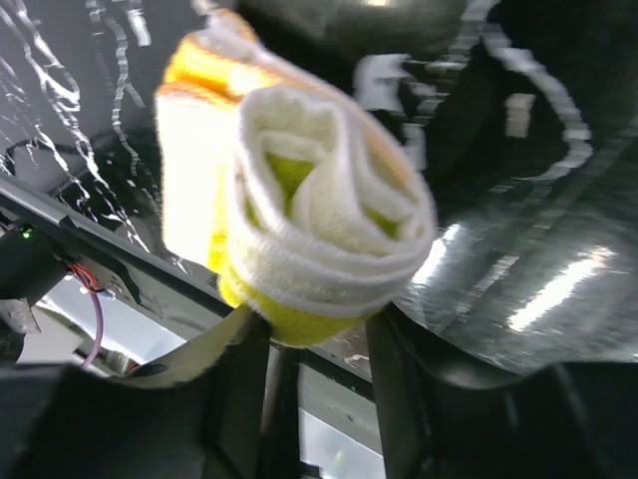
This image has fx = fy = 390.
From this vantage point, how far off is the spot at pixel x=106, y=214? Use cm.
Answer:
27.1 cm.
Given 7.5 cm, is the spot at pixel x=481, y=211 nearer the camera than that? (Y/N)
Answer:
N.
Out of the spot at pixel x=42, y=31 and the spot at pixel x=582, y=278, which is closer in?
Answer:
The spot at pixel x=582, y=278.
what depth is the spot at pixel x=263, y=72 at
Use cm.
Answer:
9.8 cm.
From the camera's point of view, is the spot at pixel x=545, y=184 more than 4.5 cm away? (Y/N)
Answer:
Y.
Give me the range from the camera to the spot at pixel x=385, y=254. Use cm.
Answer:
9.7 cm.
